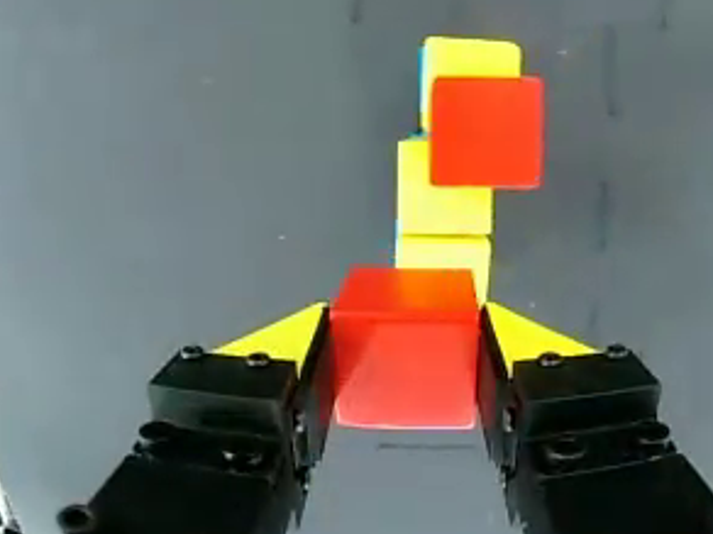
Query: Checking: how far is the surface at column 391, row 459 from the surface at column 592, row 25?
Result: ~269 millimeters
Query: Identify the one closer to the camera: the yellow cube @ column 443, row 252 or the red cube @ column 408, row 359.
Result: The red cube
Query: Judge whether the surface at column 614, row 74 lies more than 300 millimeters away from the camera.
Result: No
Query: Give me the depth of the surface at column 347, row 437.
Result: ~300 millimeters
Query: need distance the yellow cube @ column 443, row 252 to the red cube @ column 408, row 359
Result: ~70 millimeters
